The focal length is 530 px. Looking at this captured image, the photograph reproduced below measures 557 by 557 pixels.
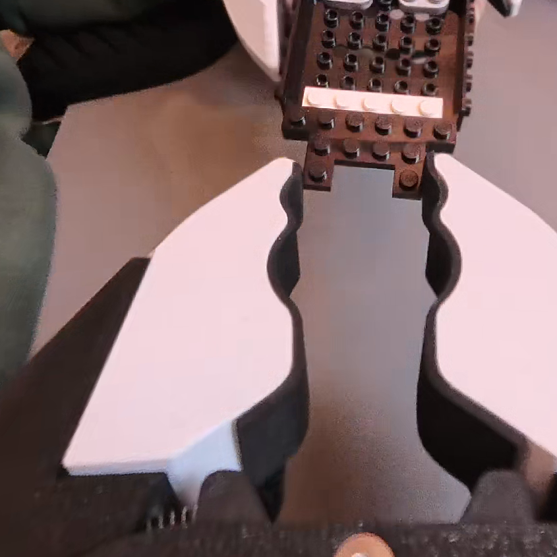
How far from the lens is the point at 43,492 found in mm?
69

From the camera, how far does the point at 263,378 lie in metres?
0.08

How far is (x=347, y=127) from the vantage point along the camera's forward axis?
0.454 feet

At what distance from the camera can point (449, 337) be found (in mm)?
78

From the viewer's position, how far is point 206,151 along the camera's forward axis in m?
0.30

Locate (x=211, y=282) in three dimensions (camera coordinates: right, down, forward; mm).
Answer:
(-10, -1, 93)

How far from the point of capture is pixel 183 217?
278mm

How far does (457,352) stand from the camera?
0.07 metres

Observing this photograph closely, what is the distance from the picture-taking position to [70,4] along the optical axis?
1.196 feet

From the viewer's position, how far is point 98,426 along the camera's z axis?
7.4 cm

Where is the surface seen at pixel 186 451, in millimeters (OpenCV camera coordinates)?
(-10, 19, 70)
